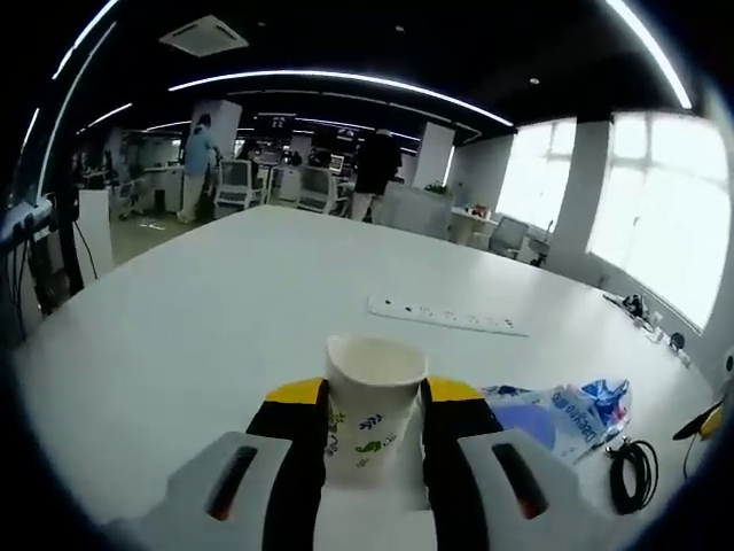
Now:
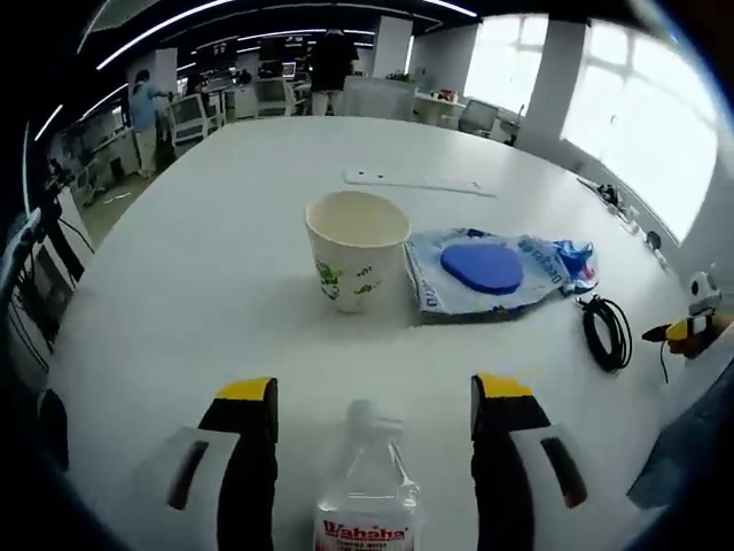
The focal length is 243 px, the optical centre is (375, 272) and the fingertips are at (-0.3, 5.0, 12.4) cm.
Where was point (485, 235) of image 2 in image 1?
[518, 392]
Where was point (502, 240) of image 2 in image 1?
[536, 396]
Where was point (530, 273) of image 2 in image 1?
[562, 434]
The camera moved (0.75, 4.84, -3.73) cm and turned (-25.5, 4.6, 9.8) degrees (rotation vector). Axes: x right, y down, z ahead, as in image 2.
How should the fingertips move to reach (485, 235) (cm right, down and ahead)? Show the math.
In image 1: (518, 392)
Lens distortion: too large to triangulate
Depth by eye ~ 29.7 cm
Right of the camera ~ 14.7 cm
Down from the camera ~ -4.9 cm
Offset = (right, down, depth) - fingertips = (14.7, -4.9, 29.7) - (-0.3, 5.0, 12.4) = (15.0, -9.9, 17.3) cm
Would the fingertips close on that exact spot? no
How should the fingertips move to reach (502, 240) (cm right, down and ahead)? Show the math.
In image 1: (536, 396)
Lens distortion: too large to triangulate
Depth by eye ~ 29.7 cm
Right of the camera ~ 17.5 cm
Down from the camera ~ -4.4 cm
Offset = (right, down, depth) - fingertips = (17.5, -4.4, 29.7) - (-0.3, 5.0, 12.4) = (17.8, -9.4, 17.3) cm
Would the fingertips close on that exact spot? no
